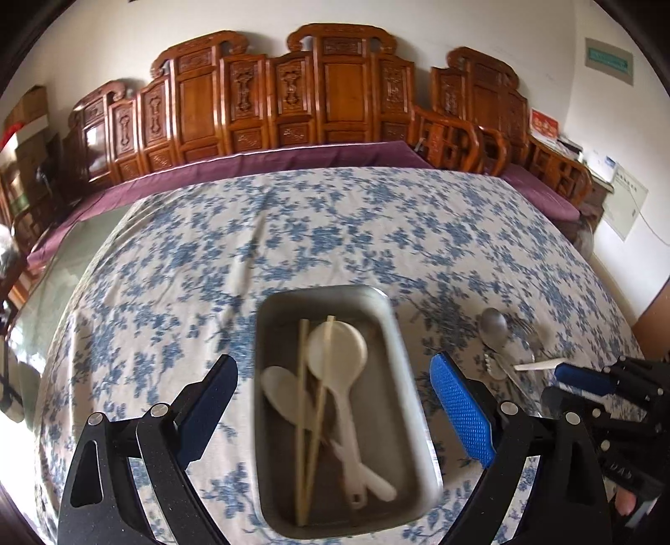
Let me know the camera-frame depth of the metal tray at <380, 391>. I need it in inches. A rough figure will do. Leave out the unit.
9
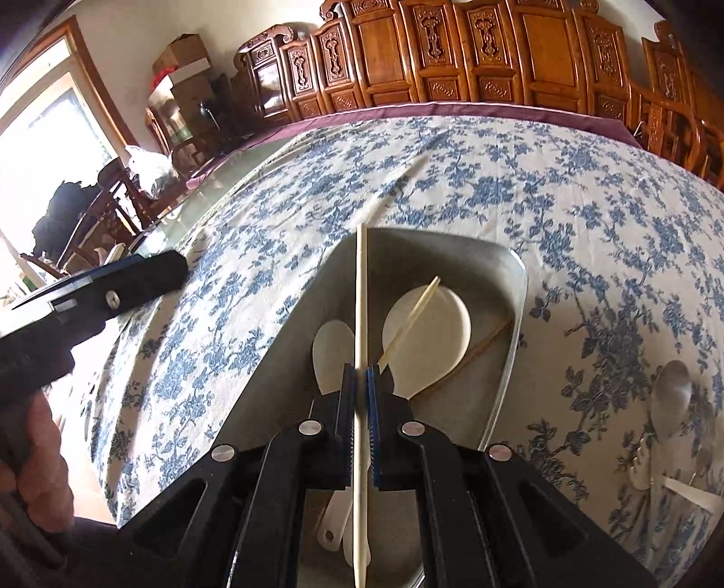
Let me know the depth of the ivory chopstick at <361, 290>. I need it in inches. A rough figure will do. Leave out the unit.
6
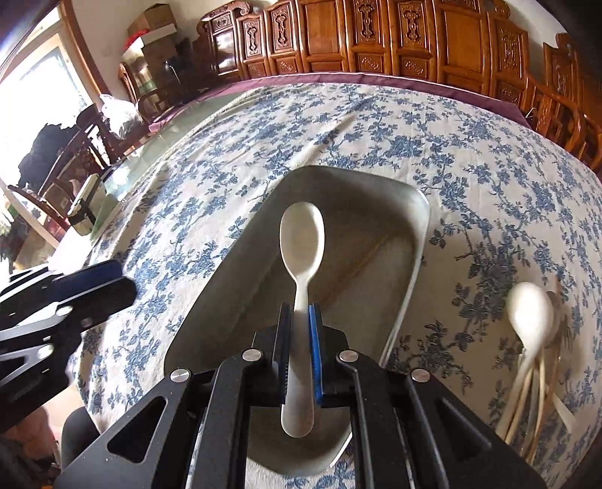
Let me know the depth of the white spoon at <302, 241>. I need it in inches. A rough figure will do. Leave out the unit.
6
